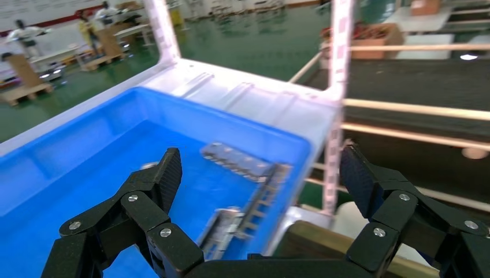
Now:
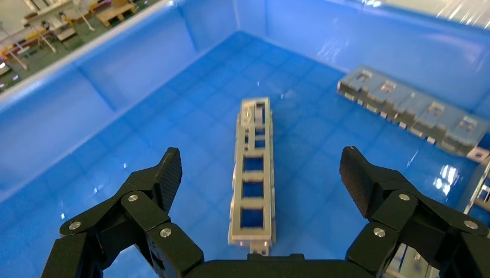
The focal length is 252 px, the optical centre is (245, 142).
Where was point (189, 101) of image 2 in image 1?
[107, 167]
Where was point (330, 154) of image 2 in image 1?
[195, 189]
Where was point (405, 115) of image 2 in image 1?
[233, 164]
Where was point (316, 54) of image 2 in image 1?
[192, 134]
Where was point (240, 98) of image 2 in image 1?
[143, 163]
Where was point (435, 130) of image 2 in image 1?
[246, 170]
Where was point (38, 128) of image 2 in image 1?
out of view
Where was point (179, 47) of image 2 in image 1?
[101, 133]
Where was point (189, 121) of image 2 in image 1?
[108, 180]
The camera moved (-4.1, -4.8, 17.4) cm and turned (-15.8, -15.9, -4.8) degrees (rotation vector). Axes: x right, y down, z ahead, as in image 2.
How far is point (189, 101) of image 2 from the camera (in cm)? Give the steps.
In image 1: (107, 167)
Lens distortion: small
Without the rotation = (107, 167) rotated by (15.8, 15.9, 4.8) degrees = (188, 90)
Shift in y = 90 - 101 = -11 px
Pixels from centre = 90 - 142 = -52 px
Depth = (focal length * move down - pixels from centre * move ahead) / shift = (252 * (-4.8) - (-52) * 17.4) / (-11) = (-1209.6 - (-904.8)) / (-11) = -304.8 / (-11) = 27.7 cm
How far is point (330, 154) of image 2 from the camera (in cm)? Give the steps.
In image 1: (195, 189)
Lens distortion: small
Without the rotation = (195, 189) rotated by (15.8, 15.9, 4.8) degrees = (265, 117)
Shift in x = 265 - 330 = -65 px
Pixels from centre = 265 - 245 = 20 px
Depth = (focal length * move right - pixels from centre * move ahead) / shift = (252 * (-4.1) - 20 * 17.4) / (-65) = (-1033.2 - 348) / (-65) = -1381.2 / (-65) = 21.2 cm
